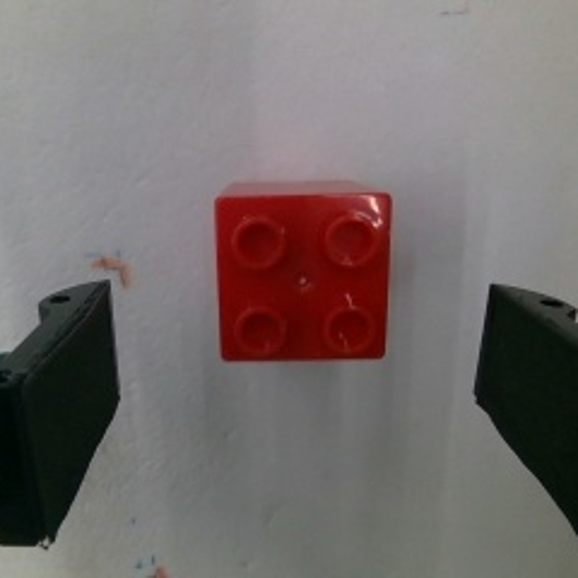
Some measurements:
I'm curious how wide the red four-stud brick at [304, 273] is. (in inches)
~1.2 inches
